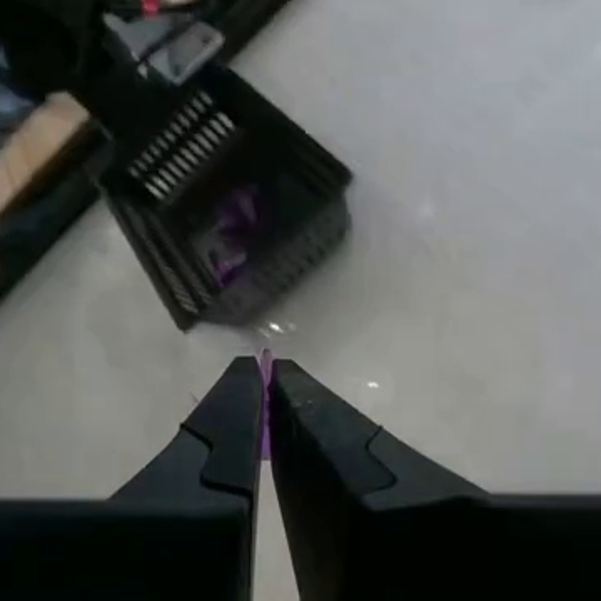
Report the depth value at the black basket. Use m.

0.370 m

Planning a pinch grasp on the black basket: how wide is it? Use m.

0.112 m

